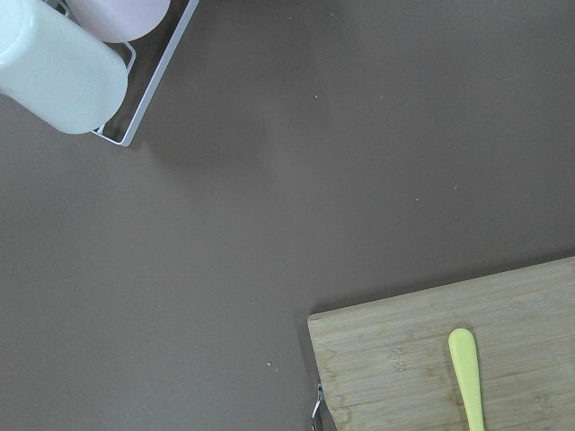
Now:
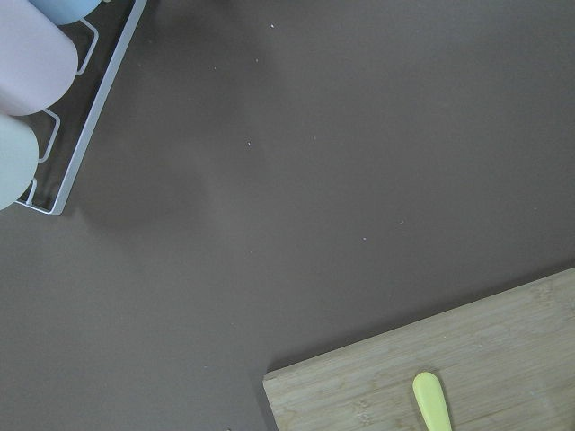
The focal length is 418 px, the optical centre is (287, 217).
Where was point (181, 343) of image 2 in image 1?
[233, 279]
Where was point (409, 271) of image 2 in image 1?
[456, 235]
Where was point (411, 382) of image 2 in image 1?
[447, 336]
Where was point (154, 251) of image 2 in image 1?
[214, 191]
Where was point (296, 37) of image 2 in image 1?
out of view
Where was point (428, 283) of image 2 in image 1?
[472, 248]
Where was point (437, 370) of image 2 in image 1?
[473, 328]
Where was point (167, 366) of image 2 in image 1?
[217, 299]
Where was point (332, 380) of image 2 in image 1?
[373, 326]
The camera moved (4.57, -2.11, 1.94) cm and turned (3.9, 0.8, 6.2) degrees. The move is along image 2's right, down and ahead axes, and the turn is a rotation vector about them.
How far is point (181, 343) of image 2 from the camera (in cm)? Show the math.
Match in image 1: (233, 279)
Lens distortion: small
Without the rotation = (233, 279) rotated by (-3.9, -0.8, -6.2) degrees = (235, 314)
Shift in x = 235 - 181 = 54 px
Pixels from centre = 235 - 287 = -52 px
Depth = (focal length * move right - pixels from centre * move ahead) / shift = (418 * 4.57 - (-52) * 1.94) / 54 = (1910.26 - (-100.88)) / 54 = 2011.14 / 54 = 37.2 cm
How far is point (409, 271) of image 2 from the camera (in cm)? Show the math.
Match in image 1: (456, 235)
Lens distortion: small
Without the rotation = (456, 235) rotated by (-3.9, -0.8, -6.2) degrees = (452, 245)
Shift in x = 452 - 409 = 43 px
Pixels from centre = 452 - 287 = 165 px
Depth = (focal length * move right - pixels from centre * move ahead) / shift = (418 * 4.57 - 165 * 1.94) / 43 = (1910.26 - 320.1) / 43 = 1590.16 / 43 = 37.0 cm
